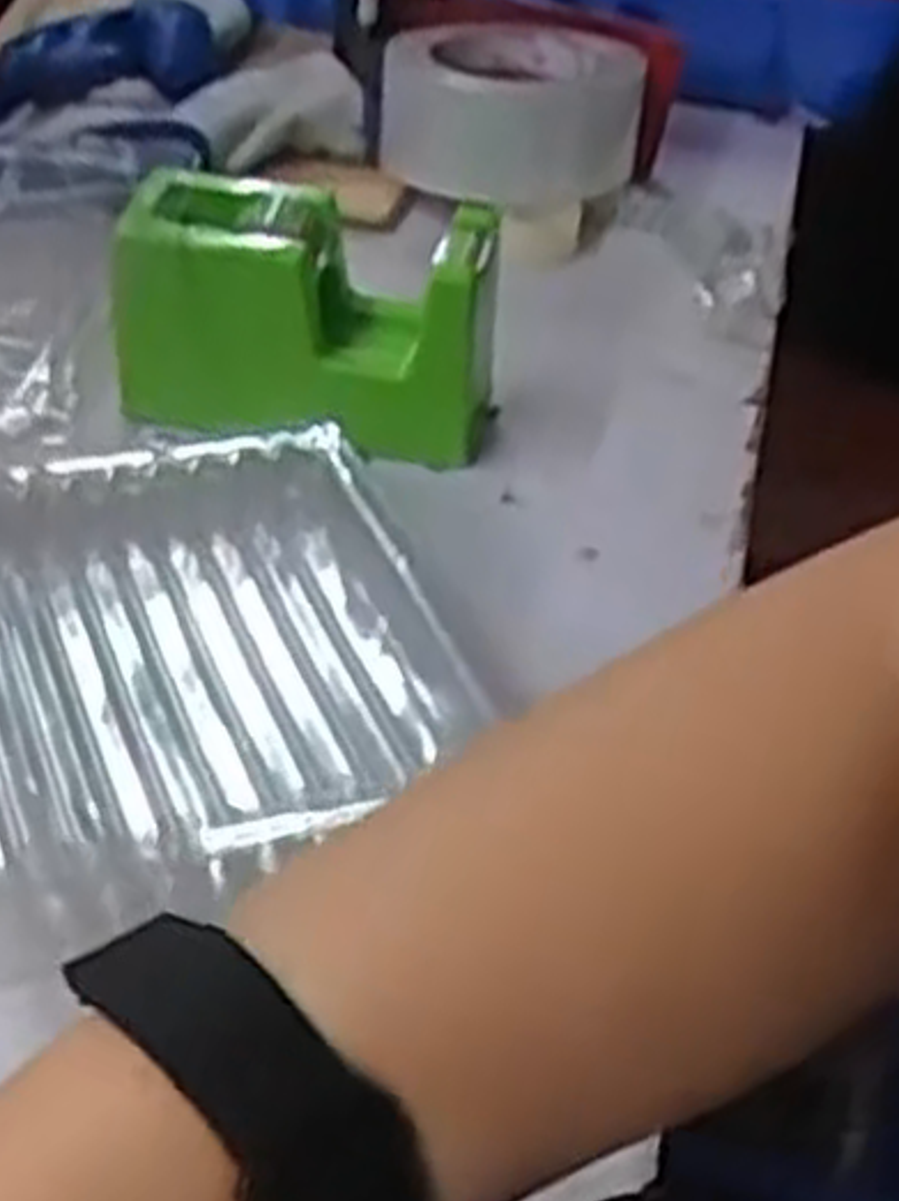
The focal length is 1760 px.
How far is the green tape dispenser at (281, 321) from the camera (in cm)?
62.3
